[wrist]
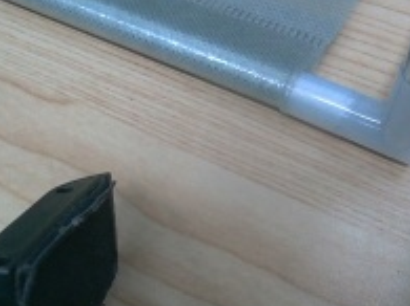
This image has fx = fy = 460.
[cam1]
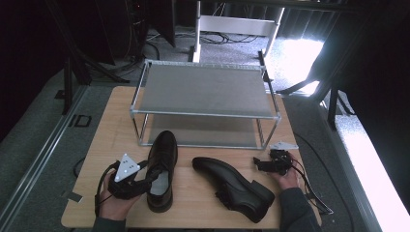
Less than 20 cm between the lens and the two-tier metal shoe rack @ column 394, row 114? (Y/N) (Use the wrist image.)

Y

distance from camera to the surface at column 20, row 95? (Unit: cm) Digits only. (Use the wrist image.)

13.5

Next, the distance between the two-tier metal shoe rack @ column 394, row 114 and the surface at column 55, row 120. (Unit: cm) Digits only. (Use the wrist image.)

8.8

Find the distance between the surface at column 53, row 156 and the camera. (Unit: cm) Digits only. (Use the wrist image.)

12.3

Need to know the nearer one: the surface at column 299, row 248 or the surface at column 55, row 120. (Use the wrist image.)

surface at column 299, row 248

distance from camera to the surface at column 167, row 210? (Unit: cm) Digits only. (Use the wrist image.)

11.2

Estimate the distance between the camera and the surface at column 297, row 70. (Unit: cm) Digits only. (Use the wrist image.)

12.1

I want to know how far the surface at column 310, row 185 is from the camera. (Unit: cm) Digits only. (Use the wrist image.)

11.2

